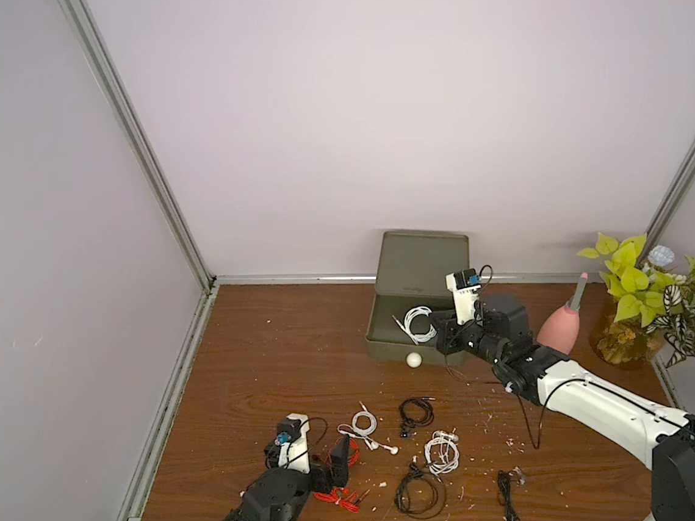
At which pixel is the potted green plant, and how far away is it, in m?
(631, 330), 0.962 m
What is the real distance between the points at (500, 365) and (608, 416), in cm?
17.0
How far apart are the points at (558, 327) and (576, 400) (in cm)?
47.8
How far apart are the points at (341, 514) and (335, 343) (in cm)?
41.5
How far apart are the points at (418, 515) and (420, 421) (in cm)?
19.5
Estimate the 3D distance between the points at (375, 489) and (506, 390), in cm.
37.8
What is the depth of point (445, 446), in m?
0.92
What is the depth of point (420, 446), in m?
0.93
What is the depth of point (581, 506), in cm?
83.7
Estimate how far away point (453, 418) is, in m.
0.98
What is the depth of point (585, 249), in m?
0.95
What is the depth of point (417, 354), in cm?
85.8
